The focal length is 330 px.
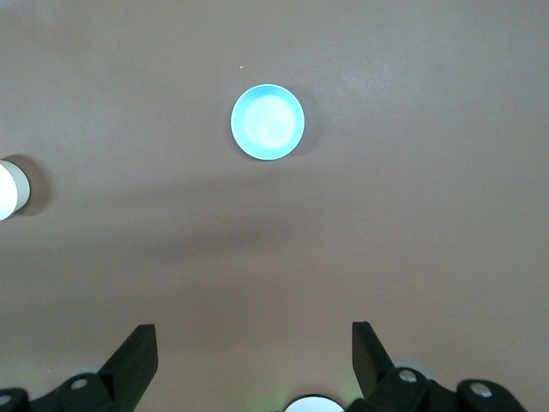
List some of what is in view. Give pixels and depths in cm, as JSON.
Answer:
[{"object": "blue bowl", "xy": [267, 123], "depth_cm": 57.2}, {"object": "white bowl", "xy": [8, 188], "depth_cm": 58.2}]

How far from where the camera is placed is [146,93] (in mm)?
582

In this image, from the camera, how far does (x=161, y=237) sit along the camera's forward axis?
63.7 centimetres

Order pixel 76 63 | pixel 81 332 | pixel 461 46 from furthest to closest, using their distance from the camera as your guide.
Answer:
pixel 81 332, pixel 76 63, pixel 461 46

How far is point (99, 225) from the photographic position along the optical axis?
642 millimetres

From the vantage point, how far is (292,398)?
696 millimetres

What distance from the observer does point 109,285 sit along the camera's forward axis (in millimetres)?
667

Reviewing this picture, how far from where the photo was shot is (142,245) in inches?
25.34

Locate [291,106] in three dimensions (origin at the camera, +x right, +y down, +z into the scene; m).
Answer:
(0.025, -0.171, 0.559)

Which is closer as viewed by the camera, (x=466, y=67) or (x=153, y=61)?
(x=466, y=67)

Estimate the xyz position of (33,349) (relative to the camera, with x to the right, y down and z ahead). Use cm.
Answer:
(-52.8, 30.9, 71.3)

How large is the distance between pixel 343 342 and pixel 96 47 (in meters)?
0.71

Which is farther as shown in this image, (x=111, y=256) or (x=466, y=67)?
(x=111, y=256)

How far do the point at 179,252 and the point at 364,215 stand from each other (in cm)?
35.7

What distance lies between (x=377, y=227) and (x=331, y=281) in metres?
0.14

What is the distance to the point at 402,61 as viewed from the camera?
1.770 feet

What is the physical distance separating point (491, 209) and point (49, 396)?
660 millimetres

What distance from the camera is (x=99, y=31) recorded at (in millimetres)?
565
